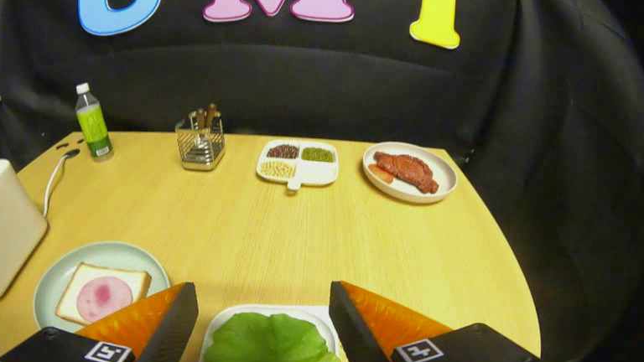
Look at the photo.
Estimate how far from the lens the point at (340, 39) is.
0.582 m
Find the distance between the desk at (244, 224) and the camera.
0.403 m
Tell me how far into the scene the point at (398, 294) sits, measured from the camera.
0.316 m
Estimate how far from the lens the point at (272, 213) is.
0.432 m
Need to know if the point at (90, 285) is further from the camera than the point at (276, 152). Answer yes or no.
no
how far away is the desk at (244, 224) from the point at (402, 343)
0.354 m
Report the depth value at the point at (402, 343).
0.084 m
